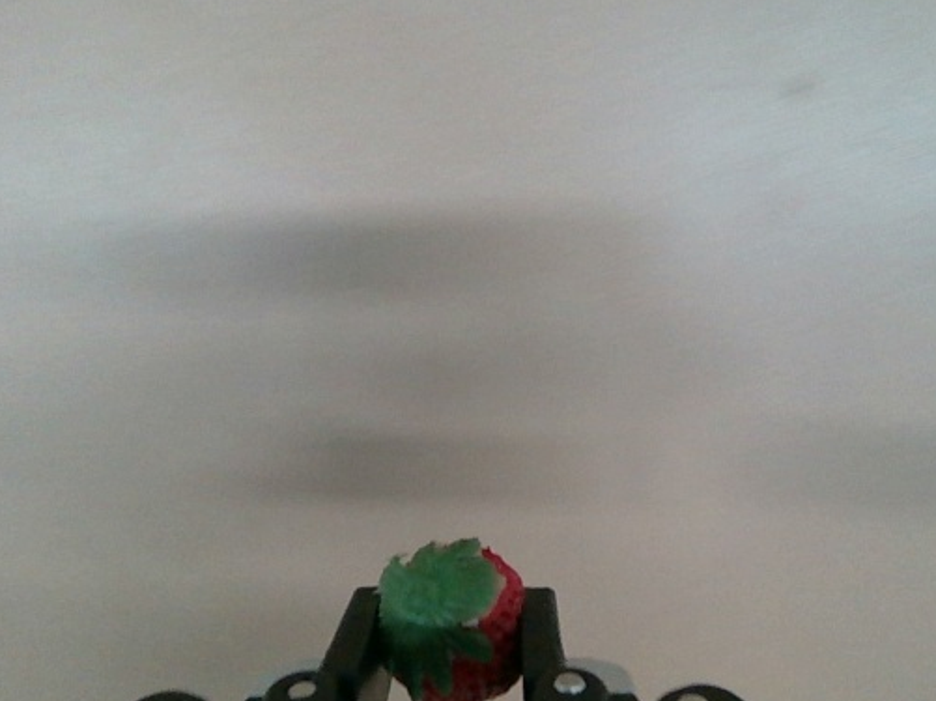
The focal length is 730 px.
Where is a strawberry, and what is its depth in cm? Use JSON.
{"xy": [453, 597], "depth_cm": 13.9}
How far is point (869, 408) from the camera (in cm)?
27.3
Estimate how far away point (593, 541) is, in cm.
30.0
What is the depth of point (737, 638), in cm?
30.1
